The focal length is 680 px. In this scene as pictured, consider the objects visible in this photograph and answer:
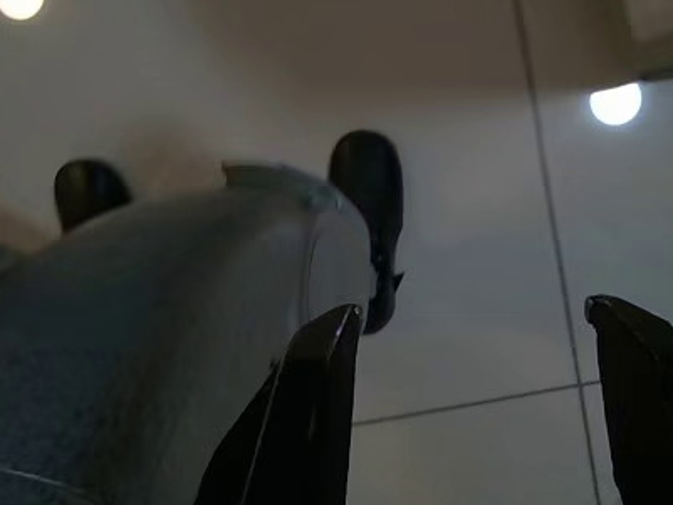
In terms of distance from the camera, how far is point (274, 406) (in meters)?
0.085

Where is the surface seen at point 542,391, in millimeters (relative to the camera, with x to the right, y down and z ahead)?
(207, 140, 675)

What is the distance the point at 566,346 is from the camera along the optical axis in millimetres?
656

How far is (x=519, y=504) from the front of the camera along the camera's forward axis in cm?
71.4

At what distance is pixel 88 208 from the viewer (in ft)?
2.180

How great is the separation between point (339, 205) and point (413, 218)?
0.229 meters

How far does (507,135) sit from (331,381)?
56.8cm

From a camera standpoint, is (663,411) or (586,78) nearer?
(663,411)

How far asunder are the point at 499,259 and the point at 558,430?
0.190 metres

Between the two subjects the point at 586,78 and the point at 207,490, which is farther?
the point at 586,78

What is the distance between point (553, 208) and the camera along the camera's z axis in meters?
0.627

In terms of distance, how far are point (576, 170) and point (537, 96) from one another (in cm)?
7.8

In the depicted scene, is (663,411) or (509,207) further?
(509,207)

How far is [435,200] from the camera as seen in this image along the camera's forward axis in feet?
2.123

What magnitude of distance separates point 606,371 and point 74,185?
0.639 m

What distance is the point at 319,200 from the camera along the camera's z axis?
0.378 metres

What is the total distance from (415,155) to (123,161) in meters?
0.285

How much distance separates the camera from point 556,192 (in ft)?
2.044

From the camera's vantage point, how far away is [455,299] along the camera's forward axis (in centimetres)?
66.7

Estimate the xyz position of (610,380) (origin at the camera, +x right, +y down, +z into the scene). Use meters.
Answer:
(0.042, 0.020, 0.101)

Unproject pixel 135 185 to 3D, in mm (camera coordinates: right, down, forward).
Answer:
(-194, -66, 686)
